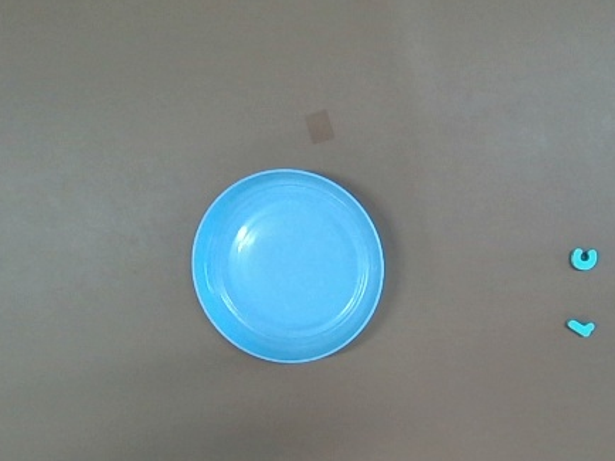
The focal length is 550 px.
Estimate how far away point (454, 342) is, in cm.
58.8
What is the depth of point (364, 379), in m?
0.599
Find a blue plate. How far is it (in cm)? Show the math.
Position in the image: (286, 254)
Edges: (288, 169), (288, 362)
Size in the image = 362 - 169 = 193 px
True size ≈ 19.8 cm
Distance from the camera = focal length · true size / size in the image = 550 · 19.8 / 193 = 56.4 cm
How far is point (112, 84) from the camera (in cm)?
56.2
